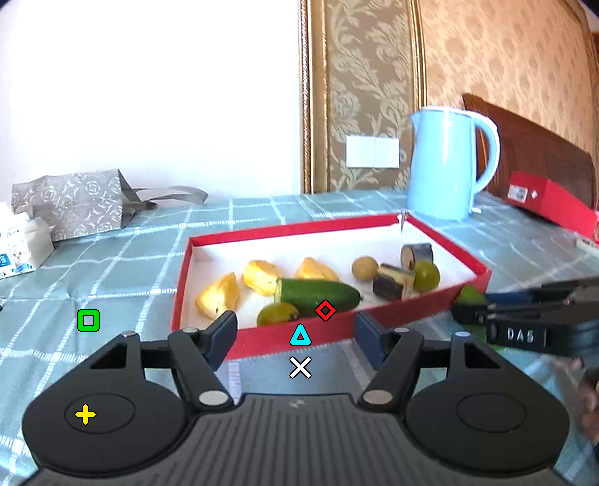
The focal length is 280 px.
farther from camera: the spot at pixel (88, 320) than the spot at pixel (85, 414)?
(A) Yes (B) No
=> A
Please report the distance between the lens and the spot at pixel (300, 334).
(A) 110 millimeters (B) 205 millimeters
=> B
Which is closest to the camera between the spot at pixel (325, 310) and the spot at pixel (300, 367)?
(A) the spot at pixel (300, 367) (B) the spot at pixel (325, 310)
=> A
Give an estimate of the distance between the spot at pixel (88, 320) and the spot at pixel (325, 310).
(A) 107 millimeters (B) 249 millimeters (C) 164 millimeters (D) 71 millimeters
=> B
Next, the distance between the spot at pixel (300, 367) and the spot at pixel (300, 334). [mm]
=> 26 millimeters
